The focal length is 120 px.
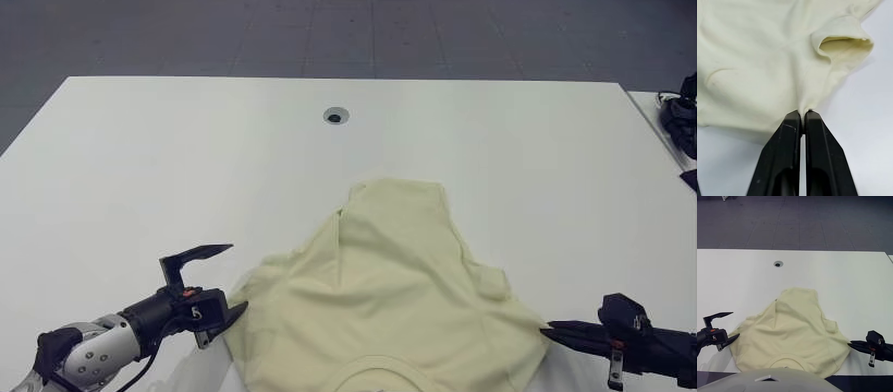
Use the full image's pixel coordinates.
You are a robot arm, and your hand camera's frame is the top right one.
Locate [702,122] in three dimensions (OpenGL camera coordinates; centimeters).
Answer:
(-9.3, -2.5, -13.1)

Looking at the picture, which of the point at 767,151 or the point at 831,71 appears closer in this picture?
the point at 767,151

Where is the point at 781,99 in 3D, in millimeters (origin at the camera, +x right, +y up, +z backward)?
(-12, -2, -112)

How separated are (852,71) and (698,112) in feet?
0.545

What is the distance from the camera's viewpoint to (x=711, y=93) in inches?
5.13

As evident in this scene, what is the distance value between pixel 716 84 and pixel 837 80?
4.68 inches

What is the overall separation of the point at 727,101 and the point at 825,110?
3.82 inches

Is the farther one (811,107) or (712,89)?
(712,89)

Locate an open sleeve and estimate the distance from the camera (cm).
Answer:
[845, 43], 13.5 cm

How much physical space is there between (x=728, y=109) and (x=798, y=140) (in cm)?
8.9

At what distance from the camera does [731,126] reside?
0.121m

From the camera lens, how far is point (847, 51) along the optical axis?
134mm

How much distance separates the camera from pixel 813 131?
66mm

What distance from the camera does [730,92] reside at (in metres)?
0.122

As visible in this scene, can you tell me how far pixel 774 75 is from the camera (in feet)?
0.414

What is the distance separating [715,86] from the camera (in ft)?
0.418

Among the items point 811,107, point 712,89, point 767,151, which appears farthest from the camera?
point 712,89

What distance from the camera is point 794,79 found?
0.383 feet
